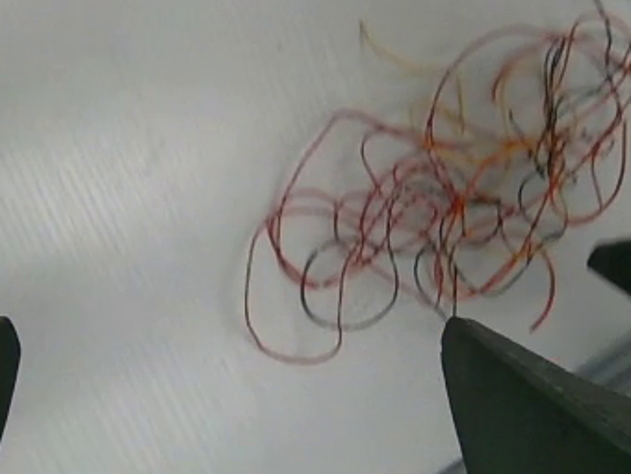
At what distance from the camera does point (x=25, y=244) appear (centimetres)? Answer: Point (x=25, y=244) sits about 32.4 cm away.
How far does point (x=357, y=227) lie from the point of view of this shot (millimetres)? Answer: The depth is 407 mm.
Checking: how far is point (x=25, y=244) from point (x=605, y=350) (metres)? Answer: Roughly 0.383 m.
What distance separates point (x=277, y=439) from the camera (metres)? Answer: 0.388 m from the camera.
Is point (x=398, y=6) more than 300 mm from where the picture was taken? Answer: Yes
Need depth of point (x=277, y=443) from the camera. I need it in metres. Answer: Looks like 0.388 m.
